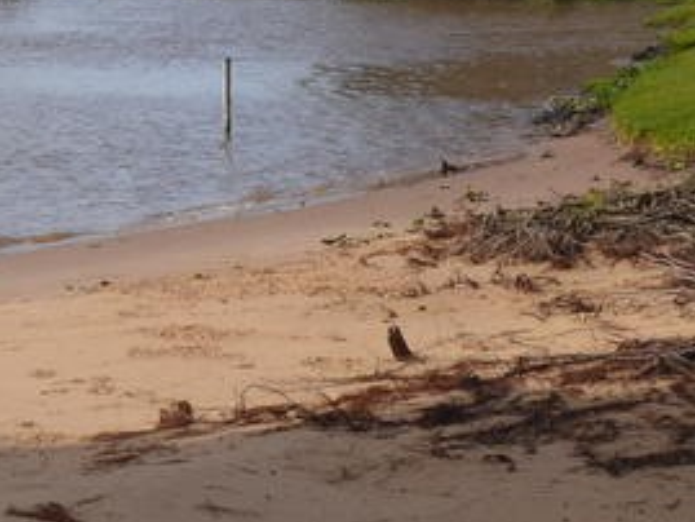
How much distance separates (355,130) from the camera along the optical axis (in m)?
27.1

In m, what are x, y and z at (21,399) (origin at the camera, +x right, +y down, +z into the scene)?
(-1.14, 0.49, 9.52)

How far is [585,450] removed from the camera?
7681 mm

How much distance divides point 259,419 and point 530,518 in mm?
1676

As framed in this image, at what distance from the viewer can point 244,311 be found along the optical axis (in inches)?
461

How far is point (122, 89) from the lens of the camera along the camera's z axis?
34.3 metres

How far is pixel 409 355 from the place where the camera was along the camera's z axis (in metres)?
9.73

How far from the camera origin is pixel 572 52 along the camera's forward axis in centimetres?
3866

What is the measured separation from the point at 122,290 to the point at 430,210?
362 centimetres

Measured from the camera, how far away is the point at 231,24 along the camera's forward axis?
52151 mm

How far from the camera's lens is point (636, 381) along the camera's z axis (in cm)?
862

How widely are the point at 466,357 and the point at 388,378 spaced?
1.94 ft

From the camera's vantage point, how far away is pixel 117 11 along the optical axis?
198 ft

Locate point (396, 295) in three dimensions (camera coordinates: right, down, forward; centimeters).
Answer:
(20, 15, 1179)

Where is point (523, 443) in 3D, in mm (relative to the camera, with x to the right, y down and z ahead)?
(485, 515, 7825)
